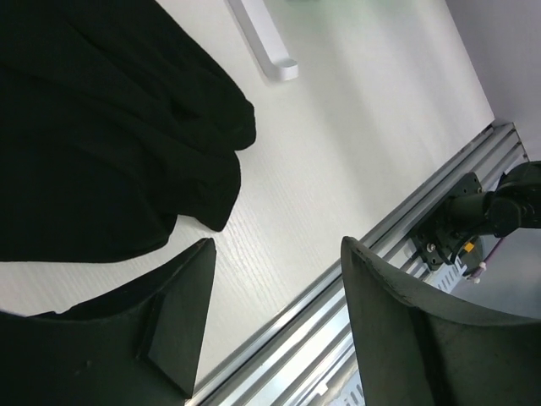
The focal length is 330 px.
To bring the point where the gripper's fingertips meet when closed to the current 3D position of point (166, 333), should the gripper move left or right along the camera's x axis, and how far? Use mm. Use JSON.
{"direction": "left", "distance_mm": 30}

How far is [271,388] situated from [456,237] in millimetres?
349

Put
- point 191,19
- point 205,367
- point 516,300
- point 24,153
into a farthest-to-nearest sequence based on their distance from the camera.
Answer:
point 516,300, point 191,19, point 205,367, point 24,153

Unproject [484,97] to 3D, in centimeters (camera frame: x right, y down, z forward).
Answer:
(40.6, -20.4, 63.1)

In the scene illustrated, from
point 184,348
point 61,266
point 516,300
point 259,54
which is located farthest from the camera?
point 516,300

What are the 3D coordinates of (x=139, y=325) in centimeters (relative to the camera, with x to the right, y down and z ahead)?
(-2.9, 2.6, 7.1)

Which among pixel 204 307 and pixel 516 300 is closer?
pixel 204 307

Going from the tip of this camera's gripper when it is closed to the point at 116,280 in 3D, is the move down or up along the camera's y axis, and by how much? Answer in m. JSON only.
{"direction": "down", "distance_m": 0.045}

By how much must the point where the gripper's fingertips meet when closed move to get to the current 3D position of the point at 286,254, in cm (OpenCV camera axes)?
(1.2, 3.6, 21.2)

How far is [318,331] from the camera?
366 millimetres

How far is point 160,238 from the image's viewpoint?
27.0 cm

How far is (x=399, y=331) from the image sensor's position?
3.04 inches

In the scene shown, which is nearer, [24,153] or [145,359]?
[145,359]

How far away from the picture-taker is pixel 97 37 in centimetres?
24.4

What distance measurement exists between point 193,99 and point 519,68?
2.111 ft

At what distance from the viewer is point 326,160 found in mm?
407

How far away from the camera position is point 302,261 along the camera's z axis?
0.370 m

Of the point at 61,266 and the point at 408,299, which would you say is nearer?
the point at 408,299

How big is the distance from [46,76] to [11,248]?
0.122m

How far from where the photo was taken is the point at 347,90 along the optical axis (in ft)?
1.448

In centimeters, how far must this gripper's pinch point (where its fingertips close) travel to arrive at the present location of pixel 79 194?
17.3

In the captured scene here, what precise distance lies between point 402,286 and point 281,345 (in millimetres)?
283

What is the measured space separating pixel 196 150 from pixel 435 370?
0.247 meters

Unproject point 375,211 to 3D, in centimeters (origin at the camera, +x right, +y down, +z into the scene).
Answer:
(13.4, 1.0, 43.9)

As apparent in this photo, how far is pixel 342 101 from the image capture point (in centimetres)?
43.4

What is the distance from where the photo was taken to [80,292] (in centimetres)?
25.9

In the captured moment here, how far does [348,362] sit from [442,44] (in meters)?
0.549
